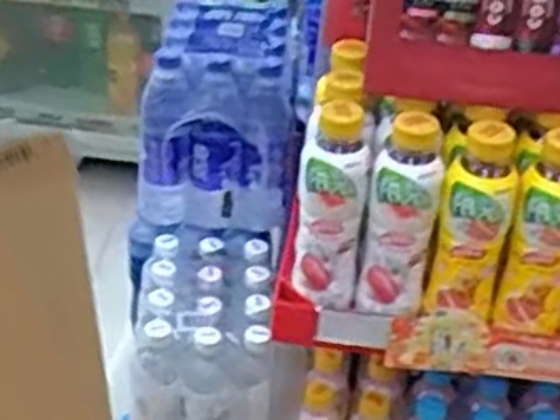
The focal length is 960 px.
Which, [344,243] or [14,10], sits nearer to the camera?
[344,243]

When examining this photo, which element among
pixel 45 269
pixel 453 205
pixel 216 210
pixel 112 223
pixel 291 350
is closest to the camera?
pixel 45 269

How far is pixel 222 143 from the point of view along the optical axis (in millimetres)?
1192

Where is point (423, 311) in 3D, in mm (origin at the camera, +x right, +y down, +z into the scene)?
(137, 97, 930)

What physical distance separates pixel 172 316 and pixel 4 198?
59.3cm

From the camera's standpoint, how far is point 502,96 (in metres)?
0.895

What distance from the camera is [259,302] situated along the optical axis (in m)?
1.122

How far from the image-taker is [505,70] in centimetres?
88.2

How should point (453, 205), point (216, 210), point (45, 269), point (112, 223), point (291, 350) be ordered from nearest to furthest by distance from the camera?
point (45, 269) → point (453, 205) → point (291, 350) → point (216, 210) → point (112, 223)

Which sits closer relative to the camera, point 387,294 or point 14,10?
point 387,294

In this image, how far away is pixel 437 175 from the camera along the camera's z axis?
0.866 meters

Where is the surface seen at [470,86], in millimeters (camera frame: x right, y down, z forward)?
(173, -112, 894)

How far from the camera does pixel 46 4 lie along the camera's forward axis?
2.418m

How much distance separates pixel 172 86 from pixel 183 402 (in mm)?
378

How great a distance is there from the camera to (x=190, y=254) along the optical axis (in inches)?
47.51

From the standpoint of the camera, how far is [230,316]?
1.103 meters

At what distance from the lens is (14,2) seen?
239.7 centimetres

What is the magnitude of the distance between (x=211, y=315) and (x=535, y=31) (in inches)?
18.67

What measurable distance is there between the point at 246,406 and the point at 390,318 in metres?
0.249

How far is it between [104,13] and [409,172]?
5.611ft

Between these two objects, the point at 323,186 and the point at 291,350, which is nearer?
the point at 323,186

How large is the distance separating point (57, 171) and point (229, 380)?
607mm

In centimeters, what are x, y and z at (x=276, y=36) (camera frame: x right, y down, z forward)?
(-0.5, -22.1, 124.3)
